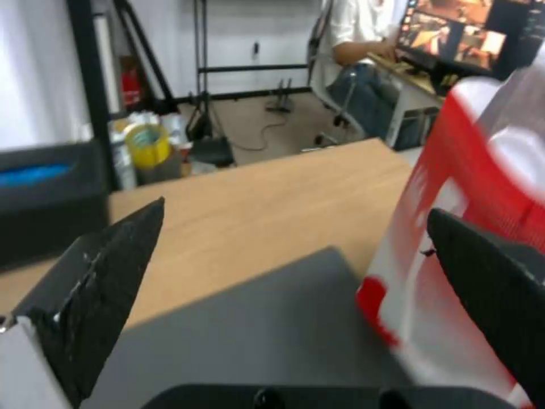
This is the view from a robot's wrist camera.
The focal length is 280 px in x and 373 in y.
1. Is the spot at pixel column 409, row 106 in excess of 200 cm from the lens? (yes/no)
No.
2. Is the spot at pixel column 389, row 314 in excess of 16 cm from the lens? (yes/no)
Yes.
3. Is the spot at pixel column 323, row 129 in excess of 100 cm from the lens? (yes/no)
Yes.
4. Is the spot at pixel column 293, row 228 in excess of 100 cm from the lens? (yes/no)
No.
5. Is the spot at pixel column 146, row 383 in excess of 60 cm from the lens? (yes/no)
No.
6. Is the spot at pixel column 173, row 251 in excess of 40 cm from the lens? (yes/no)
Yes.
